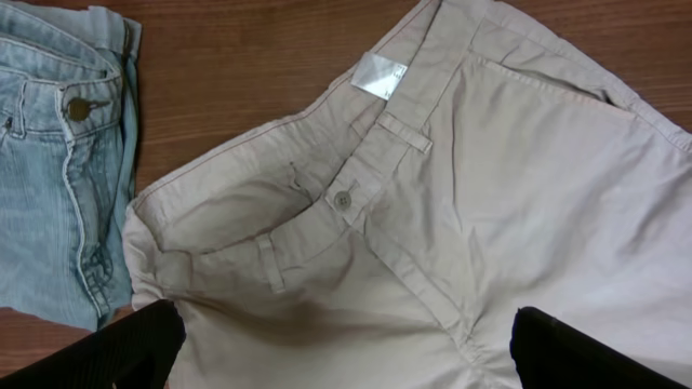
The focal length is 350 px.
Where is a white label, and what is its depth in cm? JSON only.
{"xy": [378, 75], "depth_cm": 33.6}
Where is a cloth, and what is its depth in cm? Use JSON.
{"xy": [68, 49], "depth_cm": 29.8}
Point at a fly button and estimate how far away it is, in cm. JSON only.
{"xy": [342, 199], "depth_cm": 33.7}
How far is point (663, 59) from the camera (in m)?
0.328
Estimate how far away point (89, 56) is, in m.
0.299
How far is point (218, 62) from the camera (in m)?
0.340
